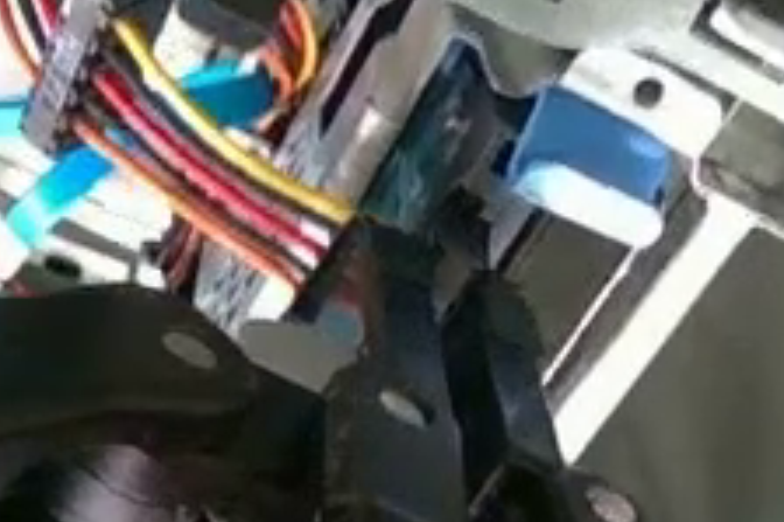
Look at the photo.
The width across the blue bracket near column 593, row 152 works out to 17 millimetres.
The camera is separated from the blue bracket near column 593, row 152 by 148 millimetres.
